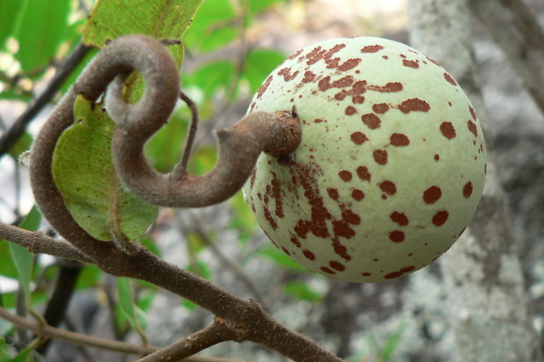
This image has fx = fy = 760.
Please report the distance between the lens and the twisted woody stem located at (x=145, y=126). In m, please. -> 0.132 m
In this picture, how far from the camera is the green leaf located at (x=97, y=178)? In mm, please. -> 149 mm
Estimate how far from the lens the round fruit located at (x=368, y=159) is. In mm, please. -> 162 mm
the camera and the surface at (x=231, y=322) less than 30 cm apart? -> yes
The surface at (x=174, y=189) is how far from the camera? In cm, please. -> 13.7 cm
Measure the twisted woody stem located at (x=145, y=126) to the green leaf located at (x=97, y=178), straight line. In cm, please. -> 2.4 cm
